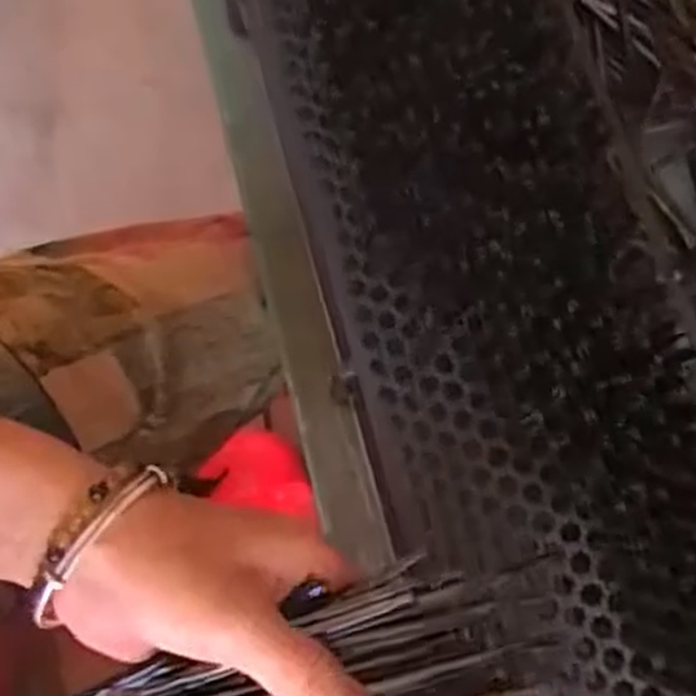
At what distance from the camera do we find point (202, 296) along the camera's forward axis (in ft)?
1.75

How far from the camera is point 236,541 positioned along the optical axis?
30.1 centimetres

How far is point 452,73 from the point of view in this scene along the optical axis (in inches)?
13.79

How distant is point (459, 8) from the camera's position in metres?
0.36

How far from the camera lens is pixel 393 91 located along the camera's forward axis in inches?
13.91

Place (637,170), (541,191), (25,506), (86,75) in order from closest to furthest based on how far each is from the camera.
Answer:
(25,506), (541,191), (637,170), (86,75)

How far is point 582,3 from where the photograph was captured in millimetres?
463

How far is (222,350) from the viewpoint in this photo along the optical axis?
0.54 meters

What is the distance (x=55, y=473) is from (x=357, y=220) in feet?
0.51

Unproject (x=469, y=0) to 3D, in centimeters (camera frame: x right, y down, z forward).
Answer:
(5.2, -14.7, 35.9)

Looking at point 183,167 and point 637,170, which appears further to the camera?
point 183,167

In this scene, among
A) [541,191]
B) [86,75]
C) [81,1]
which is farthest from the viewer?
[81,1]

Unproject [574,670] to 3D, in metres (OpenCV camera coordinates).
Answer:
(0.084, 0.119, 0.333)

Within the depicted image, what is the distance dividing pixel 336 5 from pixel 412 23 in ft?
0.11

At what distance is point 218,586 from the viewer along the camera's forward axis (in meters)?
0.29

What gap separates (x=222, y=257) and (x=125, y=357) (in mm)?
85

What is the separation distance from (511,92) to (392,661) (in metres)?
0.22

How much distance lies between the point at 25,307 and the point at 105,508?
10.20 inches

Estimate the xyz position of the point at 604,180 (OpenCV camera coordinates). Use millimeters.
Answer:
(106, -69, 353)

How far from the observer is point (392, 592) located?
12.06 inches

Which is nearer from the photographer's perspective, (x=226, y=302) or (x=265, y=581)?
(x=265, y=581)

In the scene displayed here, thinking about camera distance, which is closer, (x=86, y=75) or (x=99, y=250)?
(x=99, y=250)

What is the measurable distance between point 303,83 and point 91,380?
0.22 meters
